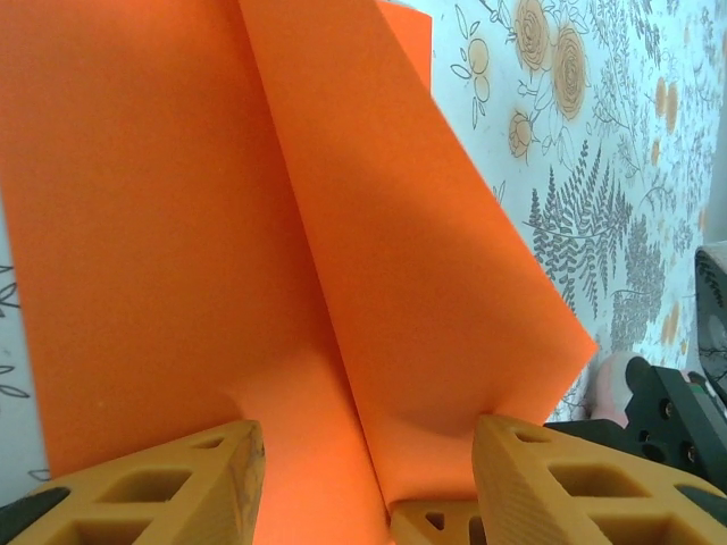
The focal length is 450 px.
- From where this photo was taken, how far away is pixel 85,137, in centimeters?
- 7.0 centimeters
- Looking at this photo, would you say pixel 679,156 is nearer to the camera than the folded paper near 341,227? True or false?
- false
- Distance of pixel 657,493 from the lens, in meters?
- 0.060 meters
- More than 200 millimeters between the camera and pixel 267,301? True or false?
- false
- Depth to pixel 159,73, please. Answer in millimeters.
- 77 millimeters
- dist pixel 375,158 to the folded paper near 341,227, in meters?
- 0.014 meters
